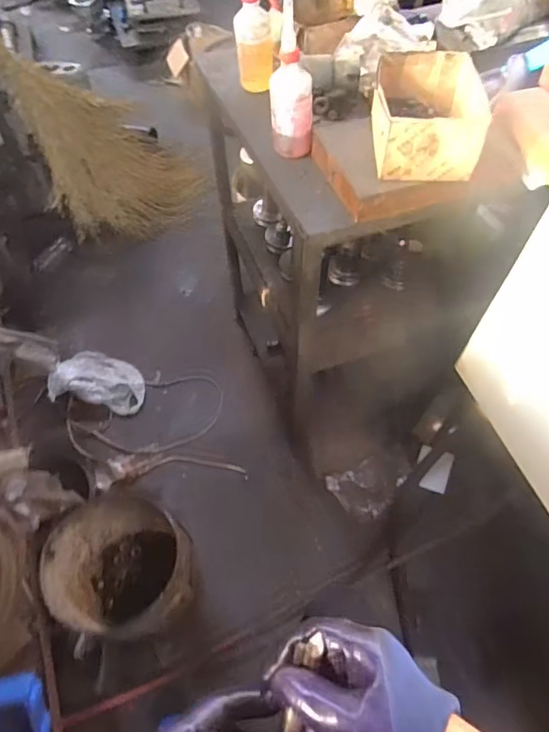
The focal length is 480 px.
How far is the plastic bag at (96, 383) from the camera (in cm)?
164.0
